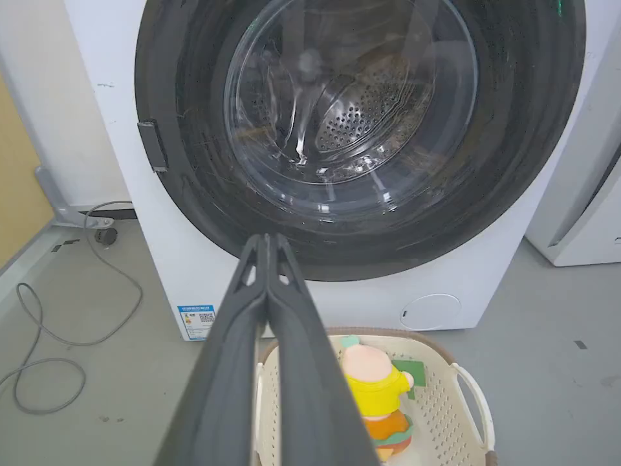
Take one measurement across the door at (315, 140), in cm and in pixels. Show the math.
Physical span ≈ 48.7 cm
Edges: (141, 140), (558, 140)
Span in pixels = 558 − 141 = 417 px
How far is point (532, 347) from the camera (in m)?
0.62
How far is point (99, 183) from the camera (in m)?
1.05
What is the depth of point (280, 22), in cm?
34.1
